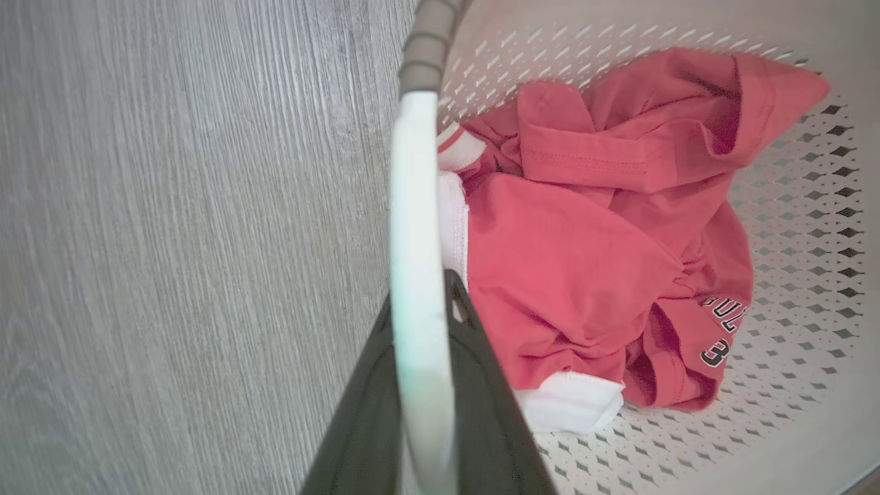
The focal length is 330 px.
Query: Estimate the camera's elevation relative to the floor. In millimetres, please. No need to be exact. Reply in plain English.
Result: It's 228 millimetres up.
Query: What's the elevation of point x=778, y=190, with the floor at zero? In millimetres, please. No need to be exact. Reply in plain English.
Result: It's 74 millimetres up.
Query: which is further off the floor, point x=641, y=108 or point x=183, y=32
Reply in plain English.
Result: It's point x=641, y=108.
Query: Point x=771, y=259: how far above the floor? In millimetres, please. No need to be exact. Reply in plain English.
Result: Its height is 71 millimetres.
